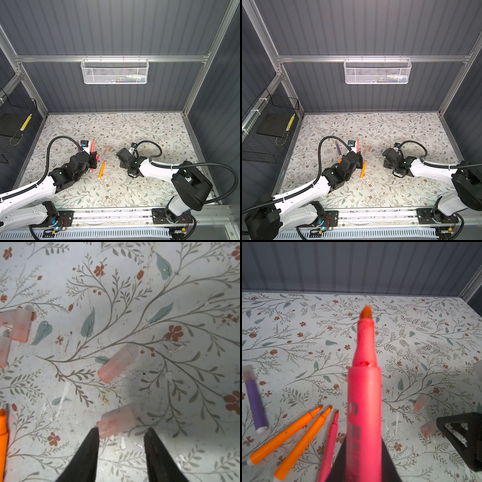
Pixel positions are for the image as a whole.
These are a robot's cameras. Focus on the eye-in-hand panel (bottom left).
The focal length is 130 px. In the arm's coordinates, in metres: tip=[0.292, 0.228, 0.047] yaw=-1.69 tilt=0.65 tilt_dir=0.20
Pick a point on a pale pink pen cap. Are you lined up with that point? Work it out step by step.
Pale pink pen cap: pixel (117, 422)
Where the gripper would land if it went straight down: (129, 420)
Error right in the picture: about -0.013 m
Error up in the picture: about -0.003 m
Picture right, in the arm's axes = (cos(yaw), sin(yaw)) = (cos(-1.69), sin(-1.69)) = (-0.119, -0.993)
Picture up, in the arm's axes = (-sin(yaw), cos(yaw)) = (0.993, -0.119)
Move = error right * picture right + error up * picture up = -0.013 * (-0.119, -0.993) + (-0.003) * (0.993, -0.119) = (-0.001, 0.013) m
New position = tip + move = (0.292, 0.228) + (-0.001, 0.013) = (0.291, 0.241) m
Distance to move = sqrt((-0.001)^2 + 0.013^2) = 0.013 m
Lined up (within 0.02 m)? 0.013 < 0.02, so yes
